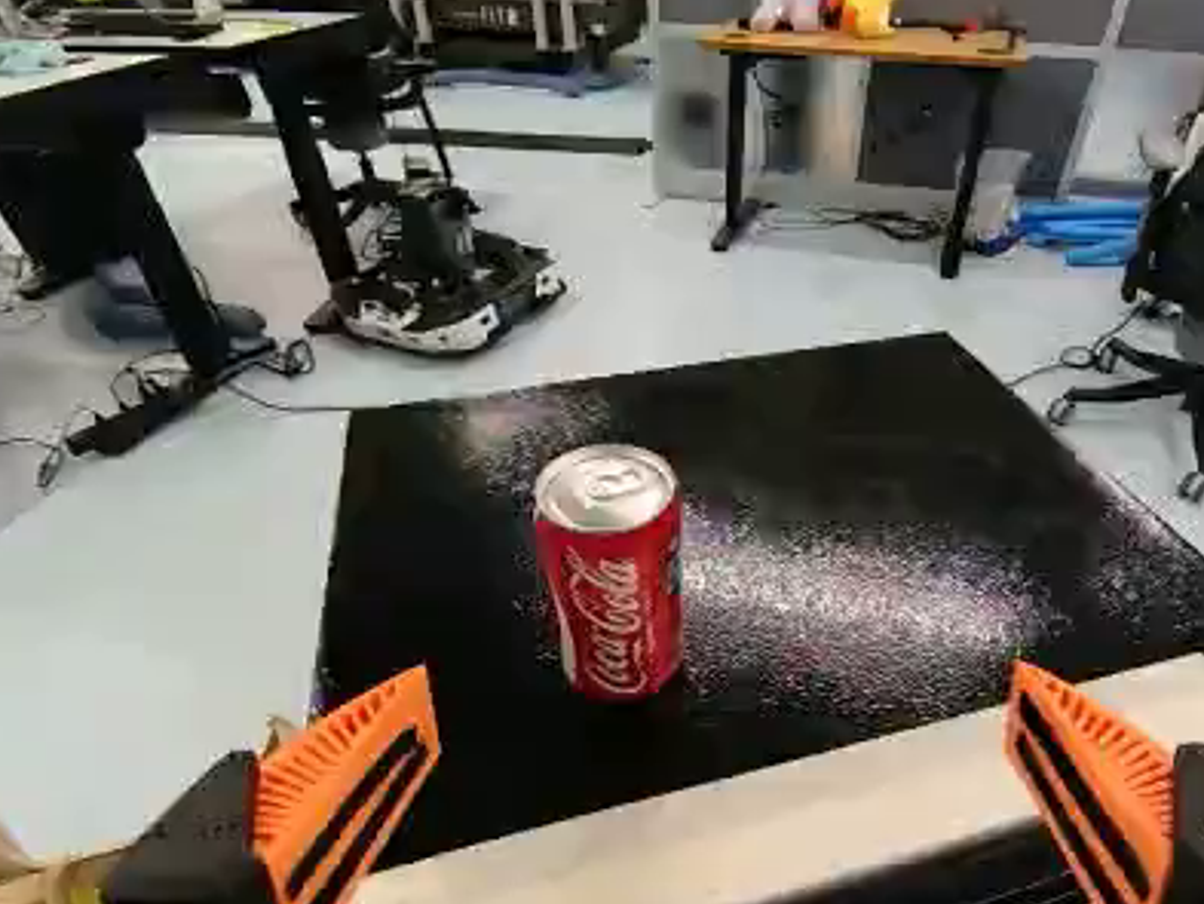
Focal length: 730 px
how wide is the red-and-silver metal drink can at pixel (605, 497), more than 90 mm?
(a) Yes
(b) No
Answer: b
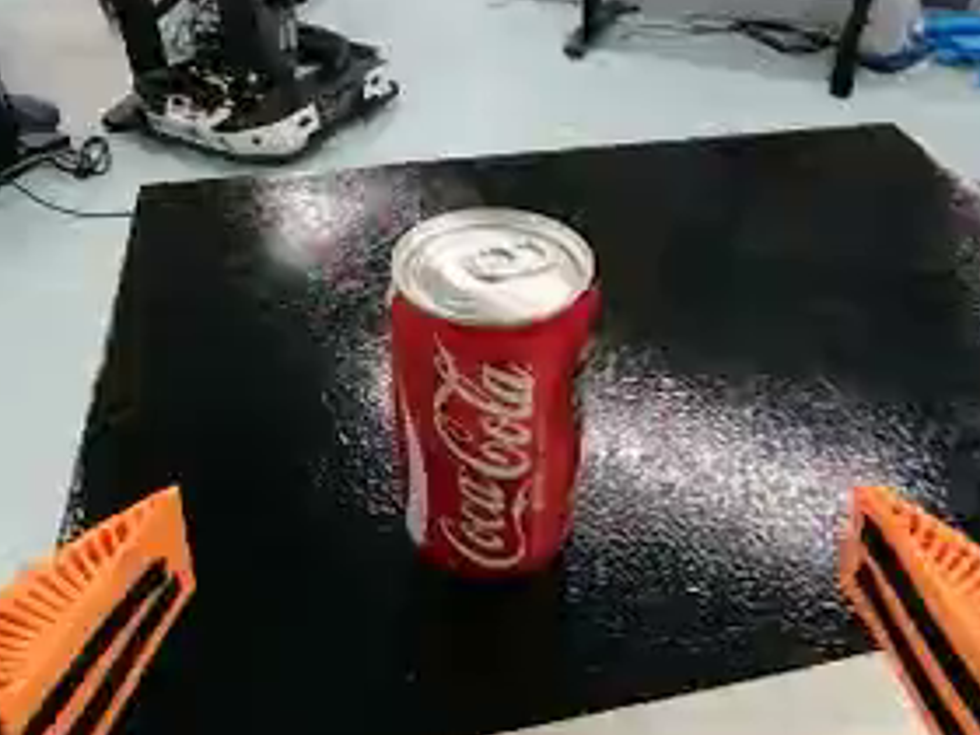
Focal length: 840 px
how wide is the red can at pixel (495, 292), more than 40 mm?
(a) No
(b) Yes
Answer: b
